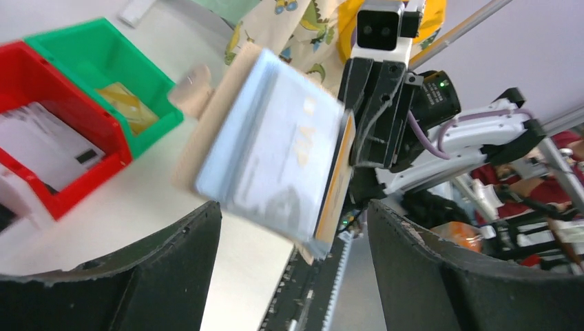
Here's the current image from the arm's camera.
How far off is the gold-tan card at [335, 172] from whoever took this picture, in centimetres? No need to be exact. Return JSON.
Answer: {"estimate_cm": 20}
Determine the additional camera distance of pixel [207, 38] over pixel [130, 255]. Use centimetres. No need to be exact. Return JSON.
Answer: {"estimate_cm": 61}
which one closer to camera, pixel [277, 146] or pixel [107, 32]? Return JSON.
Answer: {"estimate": "pixel [277, 146]"}
